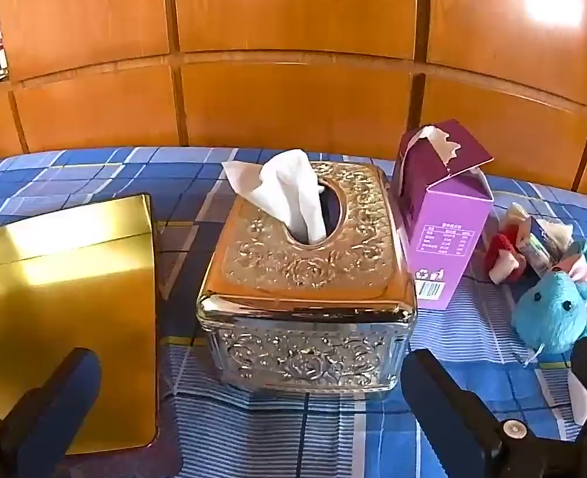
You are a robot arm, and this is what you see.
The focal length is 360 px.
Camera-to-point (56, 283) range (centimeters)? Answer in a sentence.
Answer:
Point (56, 283) has a depth from the camera of 31.8 centimetres.
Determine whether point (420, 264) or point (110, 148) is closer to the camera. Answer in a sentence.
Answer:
In the depth comparison of point (420, 264) and point (110, 148), the closer one is point (420, 264).
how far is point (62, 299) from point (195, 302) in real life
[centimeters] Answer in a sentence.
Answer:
The direct distance between point (195, 302) and point (62, 299) works out to 14.2 centimetres.
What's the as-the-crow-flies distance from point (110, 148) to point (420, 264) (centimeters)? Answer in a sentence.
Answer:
Taking depth into account, point (110, 148) and point (420, 264) are 56.9 centimetres apart.
